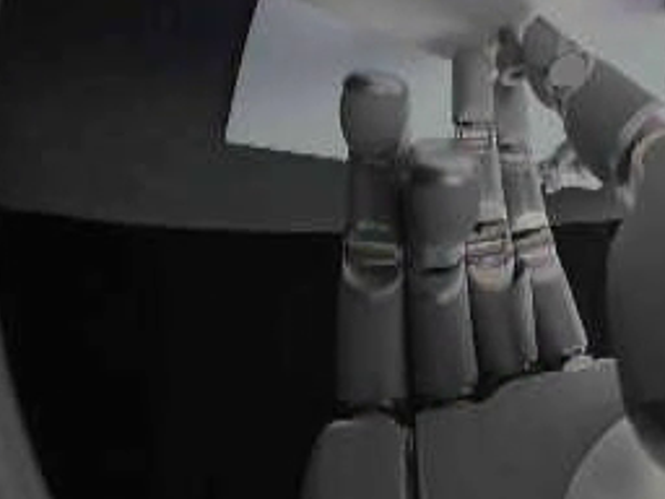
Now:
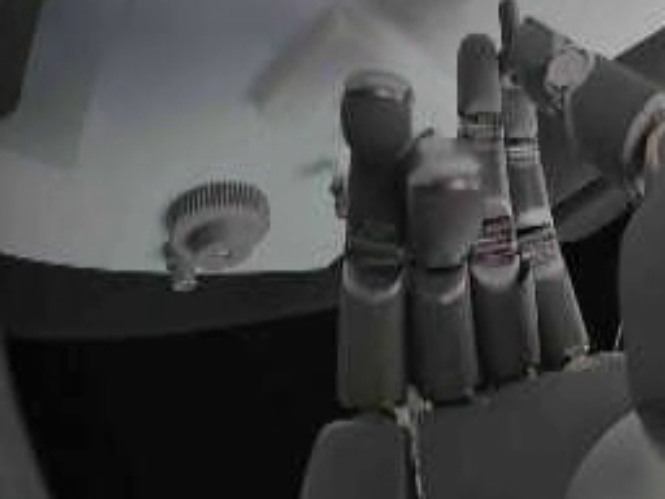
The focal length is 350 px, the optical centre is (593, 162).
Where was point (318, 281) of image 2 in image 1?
[573, 200]
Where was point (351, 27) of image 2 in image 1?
out of view
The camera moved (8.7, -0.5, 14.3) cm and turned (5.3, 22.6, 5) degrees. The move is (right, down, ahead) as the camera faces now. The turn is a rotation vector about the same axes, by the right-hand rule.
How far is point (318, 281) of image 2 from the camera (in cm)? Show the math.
Match in image 1: (573, 200)
Lens distortion: too large to triangulate
Estimated depth ≈ 30.2 cm
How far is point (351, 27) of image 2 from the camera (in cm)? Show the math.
Match in image 1: out of view, so can't triangulate
Estimated depth ≈ 11.2 cm
